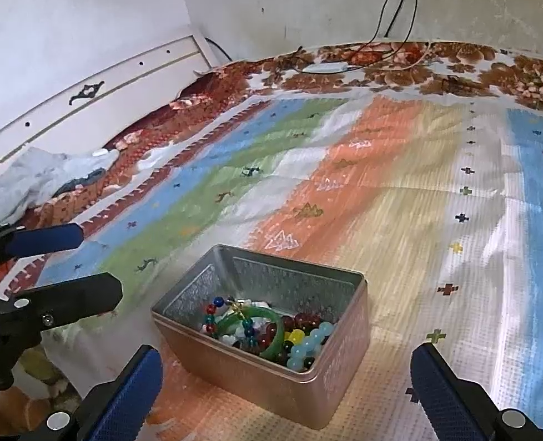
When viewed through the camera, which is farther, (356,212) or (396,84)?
(396,84)

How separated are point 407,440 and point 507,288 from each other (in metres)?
0.173

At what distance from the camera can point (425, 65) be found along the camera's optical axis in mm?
863

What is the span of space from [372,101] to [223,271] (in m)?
0.597

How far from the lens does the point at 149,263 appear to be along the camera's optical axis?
1.325 feet

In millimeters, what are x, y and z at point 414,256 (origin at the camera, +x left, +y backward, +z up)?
(-143, -320, -33)

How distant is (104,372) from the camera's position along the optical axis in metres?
0.233

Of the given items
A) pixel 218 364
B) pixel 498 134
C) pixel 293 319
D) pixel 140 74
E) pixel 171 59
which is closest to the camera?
pixel 218 364

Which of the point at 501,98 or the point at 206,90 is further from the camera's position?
the point at 206,90

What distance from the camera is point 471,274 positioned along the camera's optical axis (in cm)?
27.9

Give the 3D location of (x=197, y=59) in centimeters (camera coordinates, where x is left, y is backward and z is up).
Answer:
(31.4, -131.0, 68.6)

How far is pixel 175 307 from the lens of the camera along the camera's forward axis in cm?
26.0

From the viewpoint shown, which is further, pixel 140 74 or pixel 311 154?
pixel 140 74

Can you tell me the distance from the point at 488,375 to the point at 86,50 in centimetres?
130.7

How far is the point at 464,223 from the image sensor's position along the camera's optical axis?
338 mm

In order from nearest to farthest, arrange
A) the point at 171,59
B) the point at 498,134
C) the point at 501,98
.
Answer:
1. the point at 498,134
2. the point at 501,98
3. the point at 171,59

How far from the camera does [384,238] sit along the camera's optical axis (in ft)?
1.161

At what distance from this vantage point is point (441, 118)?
0.595m

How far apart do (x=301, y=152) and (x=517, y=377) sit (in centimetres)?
47.4

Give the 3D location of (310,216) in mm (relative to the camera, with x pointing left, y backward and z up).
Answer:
(-48, -422, 5)

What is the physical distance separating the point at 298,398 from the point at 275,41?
131.6 centimetres

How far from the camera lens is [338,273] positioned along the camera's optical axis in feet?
0.768

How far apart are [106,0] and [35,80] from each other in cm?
41.7
